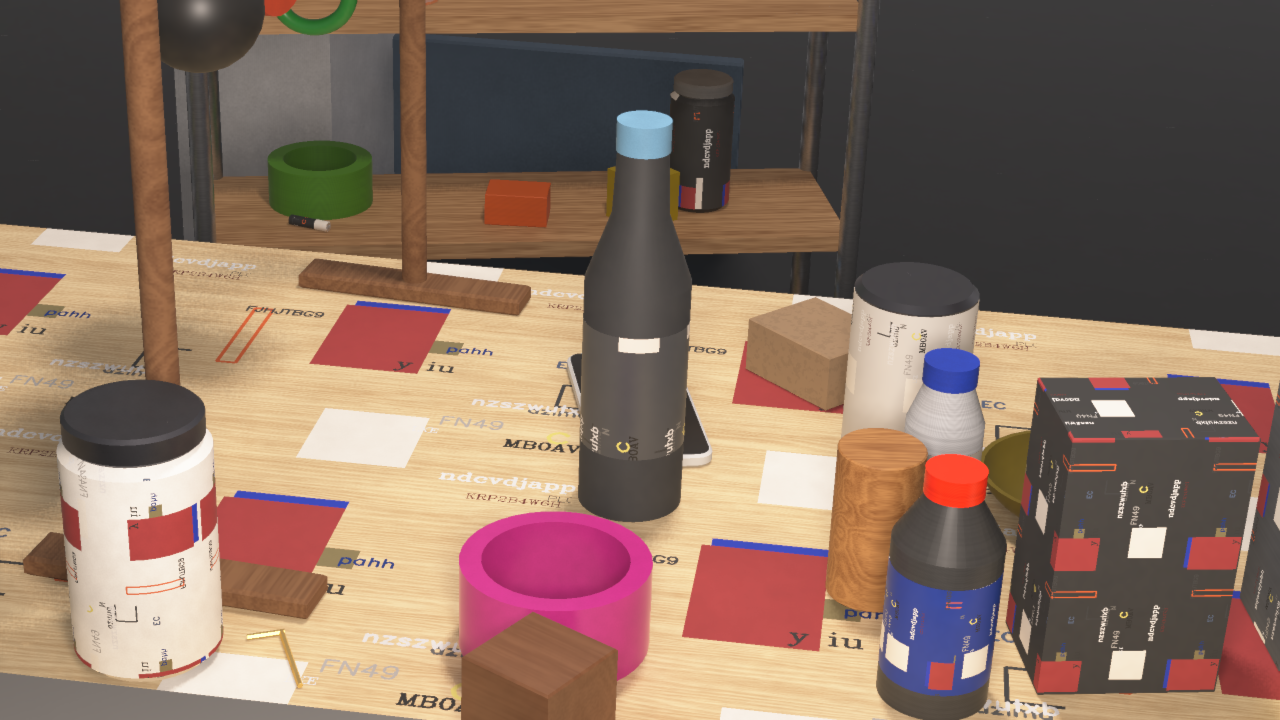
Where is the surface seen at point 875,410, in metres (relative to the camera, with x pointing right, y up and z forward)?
(0.140, -0.030, 1.270)

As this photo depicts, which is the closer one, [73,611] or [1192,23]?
[73,611]

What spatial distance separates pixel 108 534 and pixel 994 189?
9.478 ft

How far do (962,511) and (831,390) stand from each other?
0.340m

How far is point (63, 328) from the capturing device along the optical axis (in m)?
1.424

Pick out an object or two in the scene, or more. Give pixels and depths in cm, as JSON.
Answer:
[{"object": "cylinder", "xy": [870, 511], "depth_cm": 111.6}, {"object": "box", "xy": [1129, 534], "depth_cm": 104.0}]

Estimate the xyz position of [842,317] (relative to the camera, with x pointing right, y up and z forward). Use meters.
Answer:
(0.132, 0.028, 1.397)

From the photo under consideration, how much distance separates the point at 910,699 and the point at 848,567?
0.338 ft

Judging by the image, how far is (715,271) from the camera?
336.6 centimetres

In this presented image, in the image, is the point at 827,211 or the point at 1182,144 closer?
the point at 827,211

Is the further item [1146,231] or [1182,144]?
[1182,144]

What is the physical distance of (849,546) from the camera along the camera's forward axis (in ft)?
3.709

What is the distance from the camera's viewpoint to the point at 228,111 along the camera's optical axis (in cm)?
312.5

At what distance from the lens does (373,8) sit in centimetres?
206.9

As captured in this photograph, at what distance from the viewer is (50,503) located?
1.214 m

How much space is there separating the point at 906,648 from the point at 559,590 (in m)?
0.198

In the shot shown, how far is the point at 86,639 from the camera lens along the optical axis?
1.051m

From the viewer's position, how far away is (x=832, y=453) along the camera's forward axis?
130.5cm
